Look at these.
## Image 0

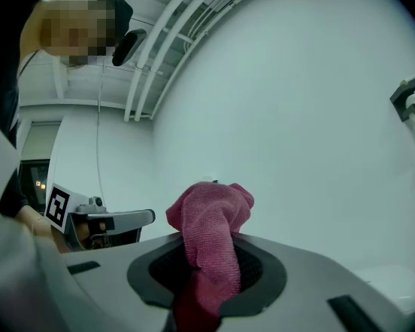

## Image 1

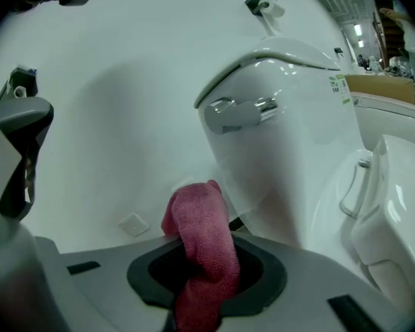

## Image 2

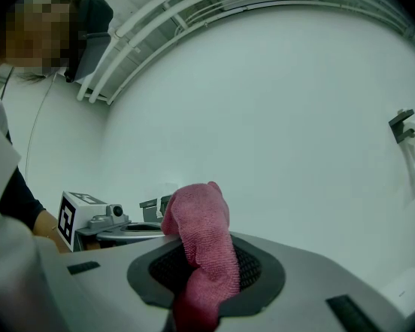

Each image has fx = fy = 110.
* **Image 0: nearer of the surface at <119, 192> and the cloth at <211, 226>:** The cloth at <211, 226>
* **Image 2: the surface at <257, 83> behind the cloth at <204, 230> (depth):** 32.1 cm
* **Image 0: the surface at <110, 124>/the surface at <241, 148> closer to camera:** The surface at <241, 148>
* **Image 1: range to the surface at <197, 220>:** 8.2 cm
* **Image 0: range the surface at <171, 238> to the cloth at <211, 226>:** 3.3 cm
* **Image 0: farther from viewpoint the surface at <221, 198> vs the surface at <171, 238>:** The surface at <221, 198>
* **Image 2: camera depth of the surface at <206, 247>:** 6.7 cm
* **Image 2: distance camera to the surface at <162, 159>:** 51.1 cm
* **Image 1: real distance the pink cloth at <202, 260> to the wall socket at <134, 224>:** 42.5 cm
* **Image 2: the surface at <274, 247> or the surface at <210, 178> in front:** The surface at <274, 247>
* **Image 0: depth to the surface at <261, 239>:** 7.1 cm
